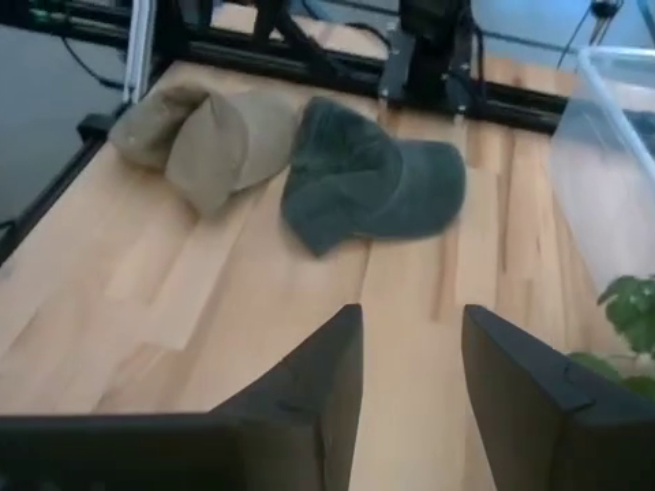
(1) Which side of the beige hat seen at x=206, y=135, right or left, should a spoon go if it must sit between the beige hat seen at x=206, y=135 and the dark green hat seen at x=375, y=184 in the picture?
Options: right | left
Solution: right
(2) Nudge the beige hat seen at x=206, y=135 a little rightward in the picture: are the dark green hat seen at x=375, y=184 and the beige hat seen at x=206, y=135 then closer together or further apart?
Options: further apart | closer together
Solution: closer together
